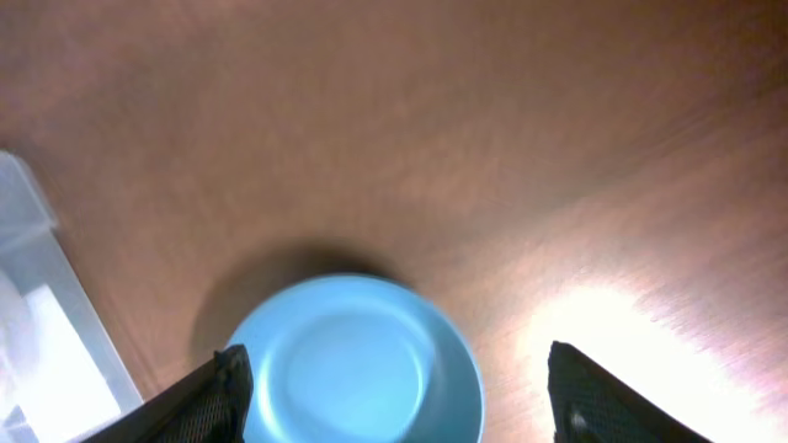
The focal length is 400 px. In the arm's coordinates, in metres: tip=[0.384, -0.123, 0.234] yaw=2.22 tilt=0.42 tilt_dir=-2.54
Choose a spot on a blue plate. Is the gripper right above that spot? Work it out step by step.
Blue plate: at (357, 362)
Spot straight below the gripper: (385, 257)
Offset right in the picture ≈ -0.024 m
Offset up in the picture ≈ -0.089 m
Picture right, in the arm's axes = (cos(yaw), sin(yaw)) = (cos(2.22), sin(2.22)) = (-0.605, 0.797)
Picture up, in the arm's axes = (-sin(yaw), cos(yaw)) = (-0.797, -0.605)
Move = offset right * picture right + offset up * picture up = -0.024 * (-0.605, 0.797) + (-0.089) * (-0.797, -0.605) = (0.085, 0.035) m
Target = tip + move = (0.384, -0.123) + (0.085, 0.035) = (0.469, -0.088) m
Distance to move = sqrt(0.085^2 + 0.035^2) = 0.092 m
Lined up (within 0.02 m)? 0.092 >= 0.02, so no
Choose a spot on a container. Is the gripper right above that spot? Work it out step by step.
Container: at (44, 332)
Spot straight below the gripper: (385, 257)
Offset right in the picture ≈ -0.283 m
Offset up in the picture ≈ -0.063 m
Picture right, in the arm's axes = (cos(yaw), sin(yaw)) = (cos(2.22), sin(2.22)) = (-0.605, 0.797)
Picture up, in the arm's axes = (-sin(yaw), cos(yaw)) = (-0.797, -0.605)
Move = offset right * picture right + offset up * picture up = -0.283 * (-0.605, 0.797) + (-0.063) * (-0.797, -0.605) = (0.221, -0.187) m
Target = tip + move = (0.384, -0.123) + (0.221, -0.187) = (0.605, -0.310) m
Distance to move = sqrt(0.221^2 + (-0.187)^2) = 0.289 m
Lined up (within 0.02 m)? 0.289 >= 0.02, so no
